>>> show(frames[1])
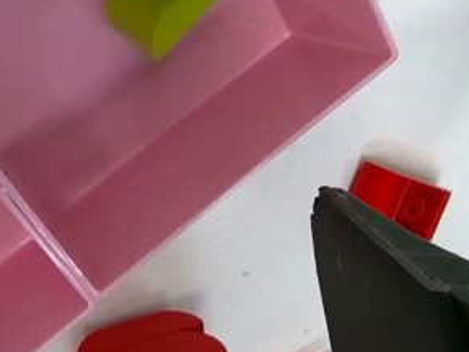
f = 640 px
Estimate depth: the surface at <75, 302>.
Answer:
0.227 metres
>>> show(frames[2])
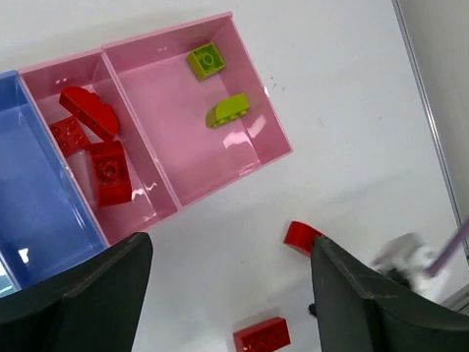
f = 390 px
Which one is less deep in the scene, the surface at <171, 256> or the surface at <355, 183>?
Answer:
the surface at <171, 256>
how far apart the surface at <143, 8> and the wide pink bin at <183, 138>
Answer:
0.157 metres
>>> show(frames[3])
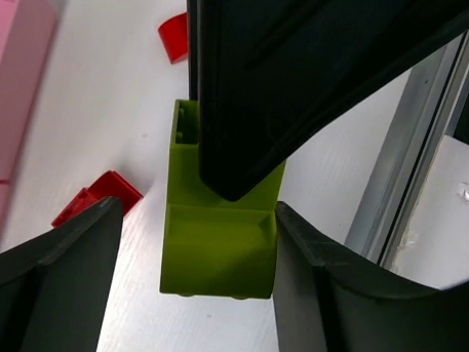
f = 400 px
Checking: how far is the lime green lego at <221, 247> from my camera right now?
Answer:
0.115 metres
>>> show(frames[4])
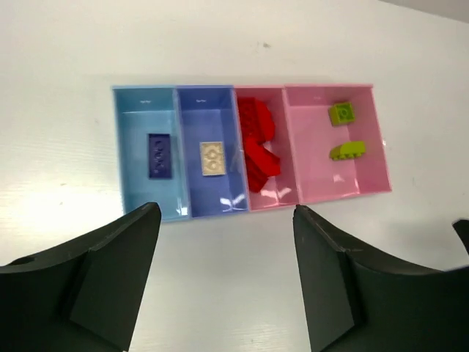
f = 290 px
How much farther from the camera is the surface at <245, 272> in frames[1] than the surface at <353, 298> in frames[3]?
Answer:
0.284 metres
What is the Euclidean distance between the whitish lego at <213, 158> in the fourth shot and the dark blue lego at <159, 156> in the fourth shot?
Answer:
0.076 metres
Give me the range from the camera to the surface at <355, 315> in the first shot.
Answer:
0.121 metres
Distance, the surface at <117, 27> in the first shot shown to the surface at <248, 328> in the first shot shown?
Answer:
0.184 metres
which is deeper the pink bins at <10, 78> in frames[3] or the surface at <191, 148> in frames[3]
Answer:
the pink bins at <10, 78> in frames[3]
